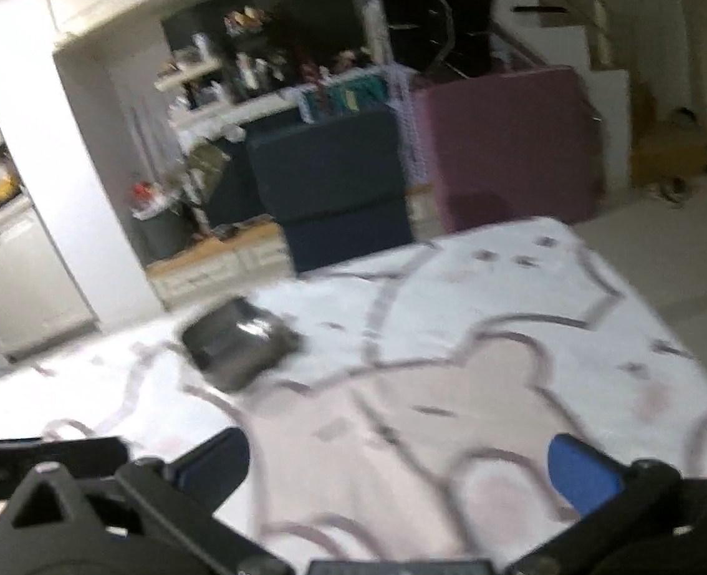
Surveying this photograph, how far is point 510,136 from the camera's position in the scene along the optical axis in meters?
1.821

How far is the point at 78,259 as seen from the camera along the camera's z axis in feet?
7.130

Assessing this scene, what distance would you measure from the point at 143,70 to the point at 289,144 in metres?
1.622

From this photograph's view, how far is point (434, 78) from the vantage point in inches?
73.43

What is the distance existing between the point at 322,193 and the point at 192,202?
1324mm

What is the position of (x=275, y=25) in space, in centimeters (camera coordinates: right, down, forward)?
(-38.6, -121.6, 189.5)

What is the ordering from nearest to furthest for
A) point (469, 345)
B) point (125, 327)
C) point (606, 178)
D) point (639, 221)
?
point (469, 345) → point (639, 221) → point (606, 178) → point (125, 327)

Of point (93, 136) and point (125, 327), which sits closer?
point (93, 136)

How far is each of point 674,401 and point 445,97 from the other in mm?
1623

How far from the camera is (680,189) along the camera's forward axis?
2.043 meters

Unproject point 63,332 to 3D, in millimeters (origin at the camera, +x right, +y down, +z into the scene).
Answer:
(-1785, 228, 2431)

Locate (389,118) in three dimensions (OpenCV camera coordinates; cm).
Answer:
(8.5, -43.0, 112.5)

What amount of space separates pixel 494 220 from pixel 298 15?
4.672ft

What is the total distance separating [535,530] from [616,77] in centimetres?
234.9

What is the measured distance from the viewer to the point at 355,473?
0.385 m

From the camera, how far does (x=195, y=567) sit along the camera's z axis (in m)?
0.053

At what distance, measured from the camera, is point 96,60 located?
2.009m

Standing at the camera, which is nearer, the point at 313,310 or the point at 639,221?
the point at 313,310

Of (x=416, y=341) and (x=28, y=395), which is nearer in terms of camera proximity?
(x=416, y=341)

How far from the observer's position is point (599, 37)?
180.1 centimetres

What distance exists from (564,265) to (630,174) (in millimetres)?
2151

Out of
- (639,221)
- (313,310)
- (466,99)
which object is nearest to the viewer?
(313,310)

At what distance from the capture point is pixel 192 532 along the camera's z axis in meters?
0.064
